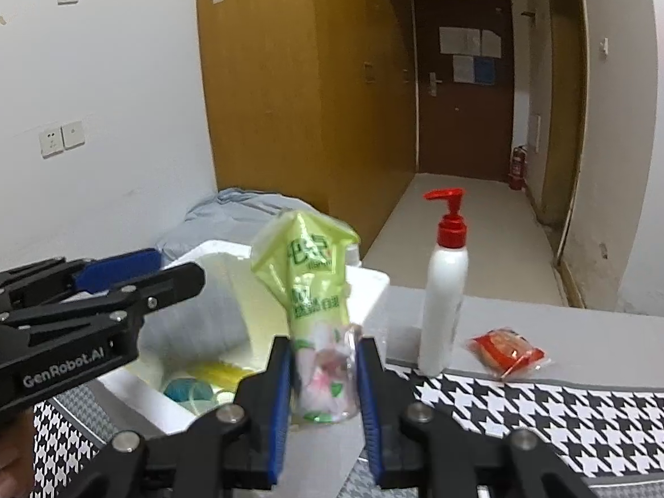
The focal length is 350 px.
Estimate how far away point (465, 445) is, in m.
0.06
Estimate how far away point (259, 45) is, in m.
1.24
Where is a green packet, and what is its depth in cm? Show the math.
Pixel: (298, 253)
Opposite edges: (303, 419), (305, 211)
Apparent size = √((305 − 303)² + (419 − 211)²) = 208 px
True size ≈ 6.8 cm
Distance = focal length × true size ÷ apparent size = 350 × 6.8 ÷ 208 = 11.4 cm
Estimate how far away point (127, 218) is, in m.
1.18
